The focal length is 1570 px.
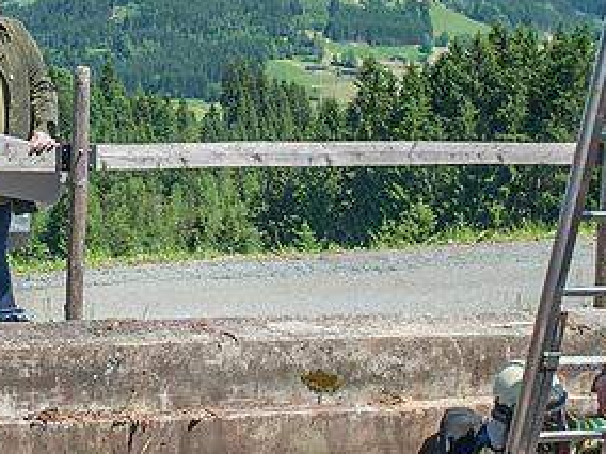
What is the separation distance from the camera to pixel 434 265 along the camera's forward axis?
1515 cm

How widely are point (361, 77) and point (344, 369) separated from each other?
2979 cm

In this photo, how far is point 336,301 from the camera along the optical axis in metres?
12.8

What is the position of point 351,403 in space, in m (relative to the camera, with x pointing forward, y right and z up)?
(6.72, 0.21, -0.76)

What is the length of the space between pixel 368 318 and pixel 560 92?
20.8 meters

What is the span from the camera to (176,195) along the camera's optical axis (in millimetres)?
35675

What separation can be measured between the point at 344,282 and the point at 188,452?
755cm

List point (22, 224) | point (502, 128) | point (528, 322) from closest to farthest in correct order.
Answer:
1. point (528, 322)
2. point (22, 224)
3. point (502, 128)

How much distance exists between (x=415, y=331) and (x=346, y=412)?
0.49 meters

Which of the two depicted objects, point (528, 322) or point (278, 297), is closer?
point (528, 322)

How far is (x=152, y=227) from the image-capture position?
30919 mm

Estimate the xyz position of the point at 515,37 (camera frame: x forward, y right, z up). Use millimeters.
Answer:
(28657, 3812, 3415)

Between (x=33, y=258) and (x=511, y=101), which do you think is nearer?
(x=33, y=258)

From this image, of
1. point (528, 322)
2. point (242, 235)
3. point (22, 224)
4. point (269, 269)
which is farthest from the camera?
point (242, 235)

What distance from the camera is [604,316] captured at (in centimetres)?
739

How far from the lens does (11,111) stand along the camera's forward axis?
7.41 metres

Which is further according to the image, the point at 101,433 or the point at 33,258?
the point at 33,258

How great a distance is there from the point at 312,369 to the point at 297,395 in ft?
0.42

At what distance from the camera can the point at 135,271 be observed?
14.2 metres

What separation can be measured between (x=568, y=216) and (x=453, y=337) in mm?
1422

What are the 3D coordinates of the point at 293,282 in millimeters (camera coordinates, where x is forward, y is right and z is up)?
(13873, -86, -491)

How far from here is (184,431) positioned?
6359 mm

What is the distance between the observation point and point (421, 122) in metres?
29.2
